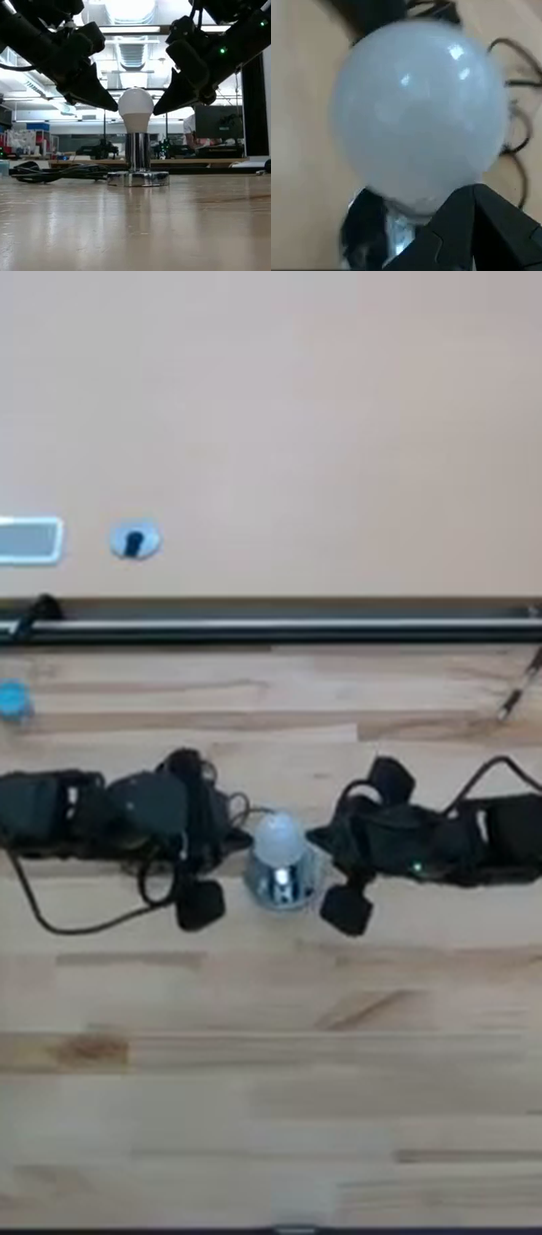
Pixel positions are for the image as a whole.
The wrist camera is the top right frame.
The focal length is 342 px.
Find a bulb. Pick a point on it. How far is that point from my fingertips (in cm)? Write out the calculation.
Where the fingertips would meet: at (477, 197), depth ≈ 10.9 cm
Bulb: at (417, 121), depth ≈ 10.4 cm
Ahead = object depth − fingertip depth = 10.4 − 10.9 = -0.5 cm
Right of the fingertips ≈ -1.8 cm
Down from the fingertips ≈ -2.4 cm
Total distance = √(ahead² + right² + down²) = √((-0.5)² + (-1.8)² + (-2.4)²) = 3.0 cm
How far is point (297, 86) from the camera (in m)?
0.28
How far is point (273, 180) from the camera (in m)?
0.23
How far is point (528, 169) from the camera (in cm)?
25.3
